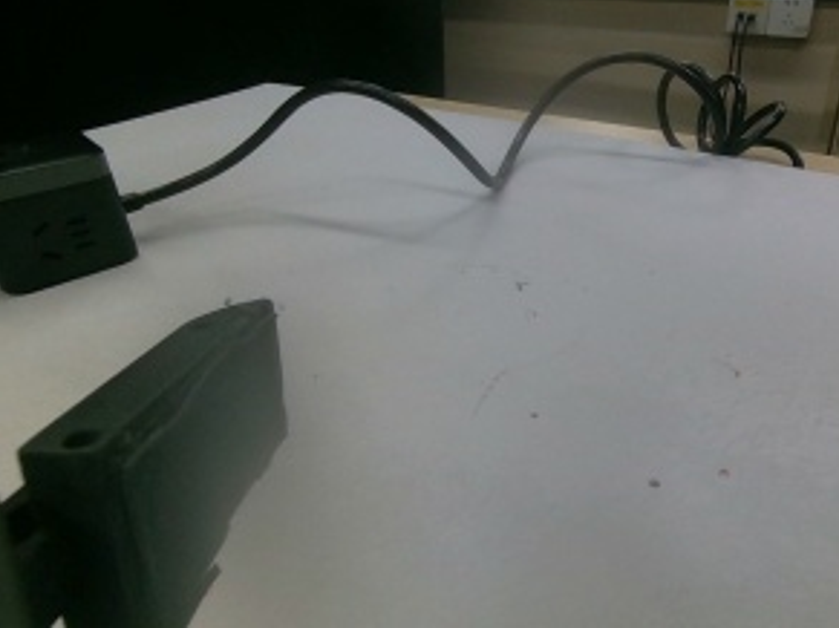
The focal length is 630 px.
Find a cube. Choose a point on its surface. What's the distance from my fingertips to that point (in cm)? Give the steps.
Where the fingertips would meet: pixel (564, 318), depth ≈ 11.2 cm
Cube: pixel (41, 211), depth ≈ 28.0 cm
Forward = object depth - fingertip depth = 28.0 - 11.2 = 16.8 cm
Right of the fingertips ≈ -22.2 cm
Down from the fingertips ≈ -3.8 cm
Distance = sqrt(forward^2 + right^2 + down^2) = sqrt(16.8^2 + (-22.2)^2 + (-3.8)^2) = 28.1 cm
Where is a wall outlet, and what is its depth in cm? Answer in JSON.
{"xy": [777, 12], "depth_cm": 133.2}
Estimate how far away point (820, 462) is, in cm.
19.0
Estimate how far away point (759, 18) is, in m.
1.35
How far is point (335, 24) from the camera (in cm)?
127.6
